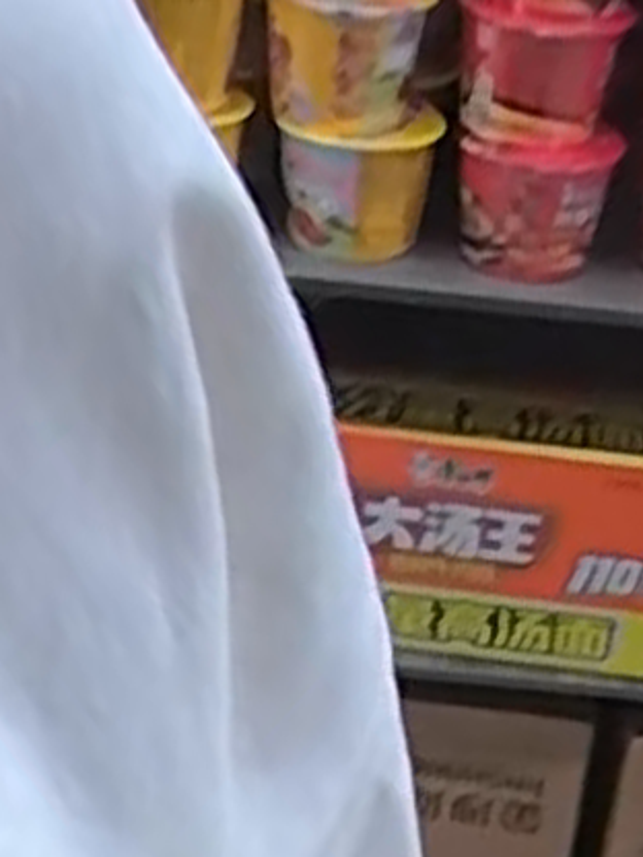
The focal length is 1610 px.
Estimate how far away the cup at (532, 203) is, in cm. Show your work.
Opposite edges: (459, 150), (626, 150)
True size ≈ 13.2 cm
Size in pixels = 626 - 459 = 167 px
Depth = focal length × true size / size in pixels = 1610 × 13.2 / 167 = 127.3 cm
